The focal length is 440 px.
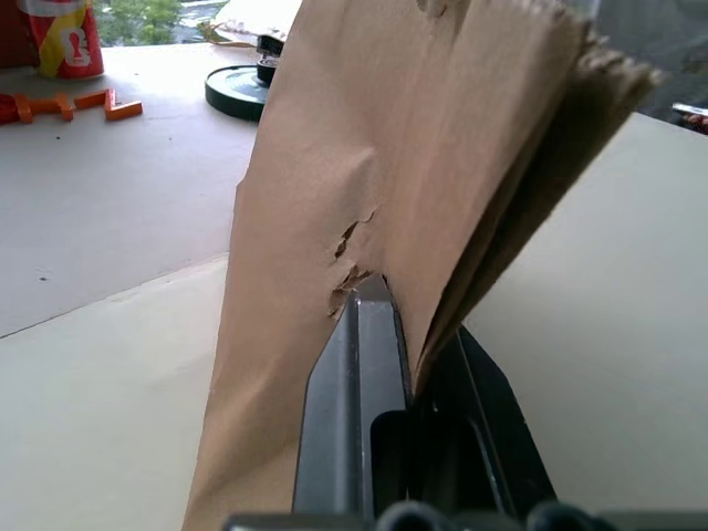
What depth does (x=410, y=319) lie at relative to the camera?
72 millimetres

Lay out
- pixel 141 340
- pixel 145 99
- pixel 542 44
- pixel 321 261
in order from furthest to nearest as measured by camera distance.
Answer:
pixel 145 99, pixel 141 340, pixel 321 261, pixel 542 44

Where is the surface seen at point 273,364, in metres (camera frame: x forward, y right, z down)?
(0.107, -0.020, 0.023)

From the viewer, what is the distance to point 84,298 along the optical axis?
0.679 feet

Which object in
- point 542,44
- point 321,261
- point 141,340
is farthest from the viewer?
point 141,340

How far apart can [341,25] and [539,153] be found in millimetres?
110

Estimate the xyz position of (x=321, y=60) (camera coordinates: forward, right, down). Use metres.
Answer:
(0.155, -0.012, -0.075)

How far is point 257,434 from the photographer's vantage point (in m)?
0.102

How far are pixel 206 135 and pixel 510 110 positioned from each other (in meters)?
0.354

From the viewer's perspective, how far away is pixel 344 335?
0.233 ft

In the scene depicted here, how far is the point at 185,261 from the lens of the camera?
23.6 centimetres

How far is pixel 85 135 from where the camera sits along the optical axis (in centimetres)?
34.7

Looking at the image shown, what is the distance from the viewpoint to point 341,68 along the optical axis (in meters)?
0.140

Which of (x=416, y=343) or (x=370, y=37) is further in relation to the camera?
(x=370, y=37)

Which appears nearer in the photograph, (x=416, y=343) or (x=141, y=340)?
(x=416, y=343)

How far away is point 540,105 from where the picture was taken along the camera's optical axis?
6.0cm

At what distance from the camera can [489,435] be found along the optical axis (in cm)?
6.1

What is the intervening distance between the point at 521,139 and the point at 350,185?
0.059m

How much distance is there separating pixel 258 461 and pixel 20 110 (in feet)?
1.306

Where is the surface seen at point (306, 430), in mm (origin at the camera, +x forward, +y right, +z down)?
(61, -7, 23)

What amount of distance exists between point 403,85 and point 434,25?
0.015 meters

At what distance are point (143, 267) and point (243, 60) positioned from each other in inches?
17.14

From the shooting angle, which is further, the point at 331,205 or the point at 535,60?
the point at 331,205
